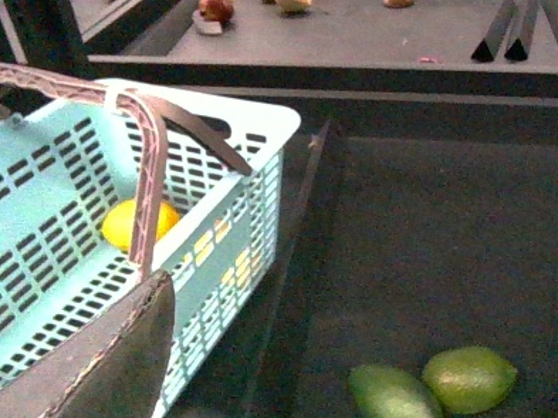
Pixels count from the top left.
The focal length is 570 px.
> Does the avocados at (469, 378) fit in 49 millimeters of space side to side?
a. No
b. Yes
a. No
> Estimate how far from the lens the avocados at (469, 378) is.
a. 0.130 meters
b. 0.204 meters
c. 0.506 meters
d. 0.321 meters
c. 0.506 meters
